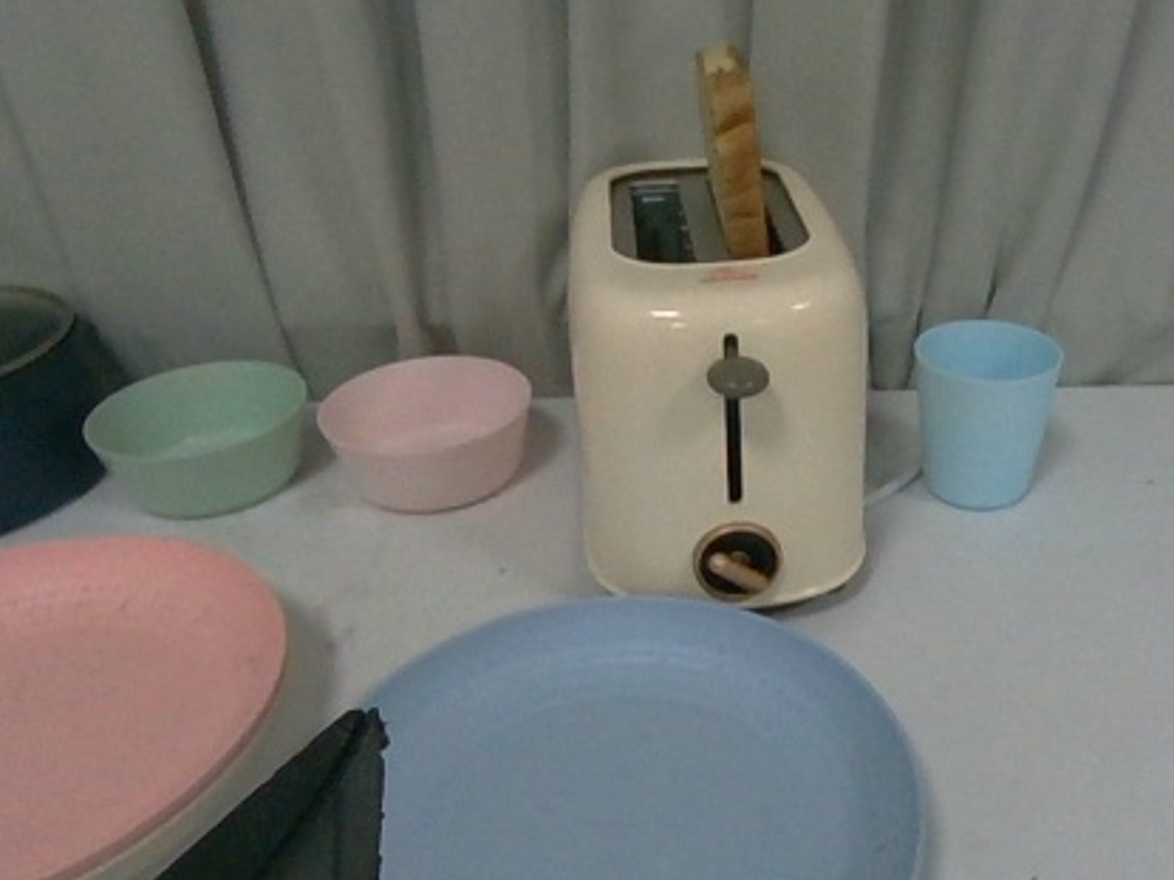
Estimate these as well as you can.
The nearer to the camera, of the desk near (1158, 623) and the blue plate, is the blue plate.
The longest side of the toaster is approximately 7.3 inches.
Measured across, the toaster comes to 5.0 inches.
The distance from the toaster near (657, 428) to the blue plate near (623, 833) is 6.3 inches.
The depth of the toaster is 18.5 inches.
